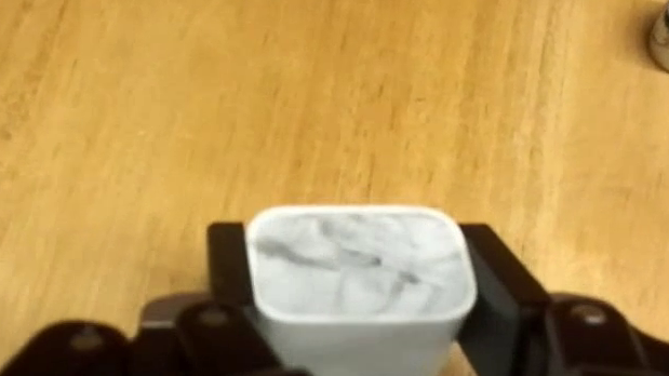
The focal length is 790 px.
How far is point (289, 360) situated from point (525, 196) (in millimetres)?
114

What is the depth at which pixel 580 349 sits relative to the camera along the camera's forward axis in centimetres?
12.3

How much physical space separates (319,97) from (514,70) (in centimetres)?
6.1

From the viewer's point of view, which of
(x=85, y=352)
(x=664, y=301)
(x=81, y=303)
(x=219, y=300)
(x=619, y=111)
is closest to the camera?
(x=85, y=352)

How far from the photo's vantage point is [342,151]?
0.232 meters

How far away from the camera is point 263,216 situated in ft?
0.505

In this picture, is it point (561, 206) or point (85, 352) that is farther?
point (561, 206)

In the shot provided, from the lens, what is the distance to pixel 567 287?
0.227 meters

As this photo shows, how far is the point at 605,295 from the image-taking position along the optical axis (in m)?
0.227

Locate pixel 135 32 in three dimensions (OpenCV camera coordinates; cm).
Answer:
(-6.0, -4.7, 23.7)

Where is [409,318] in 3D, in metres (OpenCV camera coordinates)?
(0.013, 0.023, 0.144)

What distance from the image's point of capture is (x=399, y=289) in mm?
147

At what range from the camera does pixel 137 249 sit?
214mm

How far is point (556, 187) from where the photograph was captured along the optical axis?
0.239 metres

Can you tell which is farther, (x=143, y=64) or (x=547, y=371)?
(x=143, y=64)

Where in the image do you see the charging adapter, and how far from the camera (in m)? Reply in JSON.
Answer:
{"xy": [360, 270], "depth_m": 0.148}

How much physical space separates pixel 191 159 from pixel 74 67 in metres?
0.046

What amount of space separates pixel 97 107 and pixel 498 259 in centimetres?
12.7
